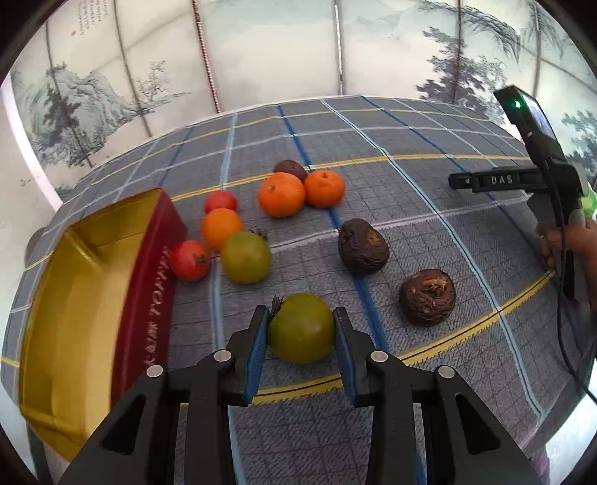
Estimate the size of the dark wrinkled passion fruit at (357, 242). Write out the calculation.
Physical span ≈ 3.8 cm
Edges: (344, 222), (376, 270)
Apparent span = √((376 − 344)² + (270 − 222)²) = 58 px
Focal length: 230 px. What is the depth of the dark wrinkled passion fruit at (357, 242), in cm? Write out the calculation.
Depth = focal length × physical span ÷ apparent span = 230 × 3.8 ÷ 58 = 15.1 cm
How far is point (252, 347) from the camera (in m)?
0.079
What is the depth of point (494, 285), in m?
0.137
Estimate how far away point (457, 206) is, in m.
0.197
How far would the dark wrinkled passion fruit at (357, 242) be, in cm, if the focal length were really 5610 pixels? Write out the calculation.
Depth = focal length × physical span ÷ apparent span = 5610 × 3.8 ÷ 58 = 367.6 cm
